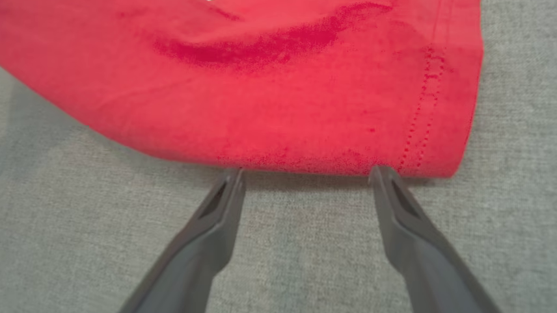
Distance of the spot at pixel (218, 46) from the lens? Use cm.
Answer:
About 14.9 centimetres.
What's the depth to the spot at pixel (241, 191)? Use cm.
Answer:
Estimated at 10.0 centimetres.
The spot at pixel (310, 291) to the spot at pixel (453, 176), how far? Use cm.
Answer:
I'd say 6.2 centimetres.
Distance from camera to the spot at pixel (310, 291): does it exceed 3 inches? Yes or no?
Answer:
yes
